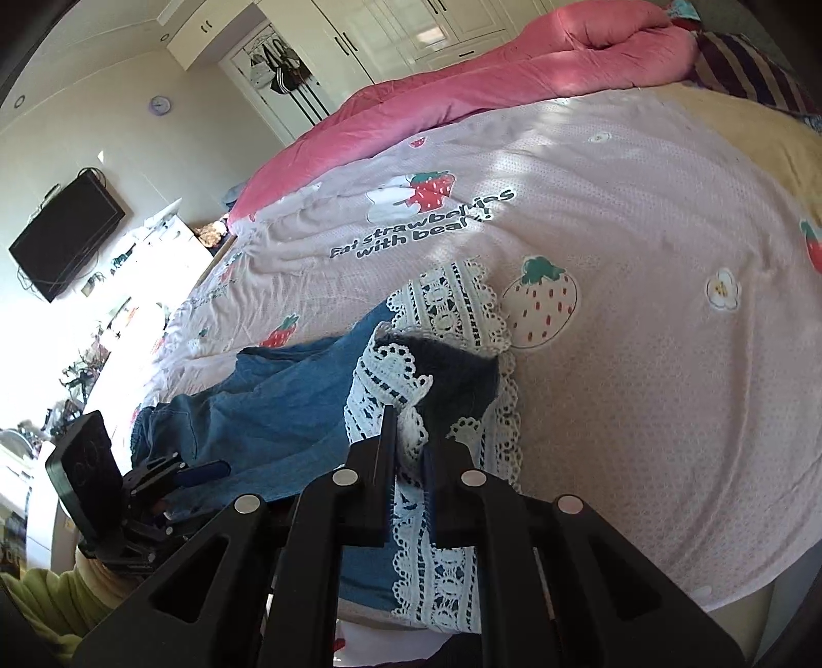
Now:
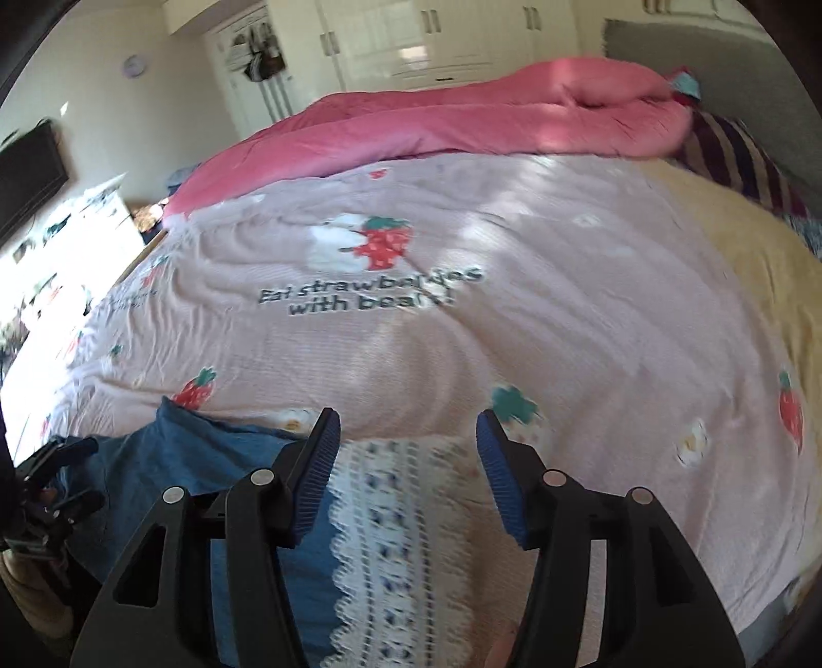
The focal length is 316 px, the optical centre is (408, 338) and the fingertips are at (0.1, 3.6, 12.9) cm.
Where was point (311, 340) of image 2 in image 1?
[377, 270]
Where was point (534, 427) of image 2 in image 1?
[563, 282]
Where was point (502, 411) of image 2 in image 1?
[534, 274]
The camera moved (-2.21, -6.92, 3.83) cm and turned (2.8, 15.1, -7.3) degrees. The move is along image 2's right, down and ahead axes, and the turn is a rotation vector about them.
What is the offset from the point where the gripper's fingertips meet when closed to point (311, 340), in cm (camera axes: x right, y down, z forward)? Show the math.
In image 1: (377, 270)
Lens distortion: small
Corrected for the turn = (377, 270) rotated by (-2.8, -15.1, 7.3) degrees = (298, 273)
Parallax in y = 273 - 340 = -67 px
Pixels from centre = 273 - 338 = -65 px
Depth = (focal length × move down - pixels from centre × move ahead) / parallax = (316 × (-6.92) - (-65) × 3.83) / (-67) = (-2186.72 - (-248.95)) / (-67) = -1937.77 / (-67) = 28.9 cm
Right of the camera ≈ -9.2 cm
Down from the camera ≈ 0.2 cm
Offset = (right, down, depth) - fingertips = (-9.2, 0.2, 28.9) - (0.1, 3.6, 12.9) = (-9.3, -3.4, 16.0) cm
Between the fingers? no
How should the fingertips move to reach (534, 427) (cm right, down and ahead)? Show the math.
In image 1: (563, 282)
Lens distortion: too large to triangulate
Depth ≈ 17.5 cm
Right of the camera ≈ 7.6 cm
Down from the camera ≈ 5.4 cm
Offset = (right, down, depth) - fingertips = (7.6, 5.4, 17.5) - (0.1, 3.6, 12.9) = (7.5, 1.8, 4.6) cm
Between the fingers? no
